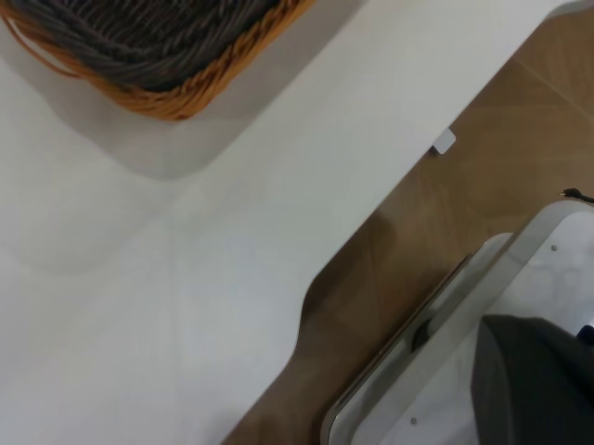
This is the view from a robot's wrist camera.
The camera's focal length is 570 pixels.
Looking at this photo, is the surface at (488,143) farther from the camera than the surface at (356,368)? yes
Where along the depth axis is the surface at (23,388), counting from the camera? about 0.39 m
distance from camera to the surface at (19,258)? about 0.41 m
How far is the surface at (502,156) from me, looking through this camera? about 1.53 m
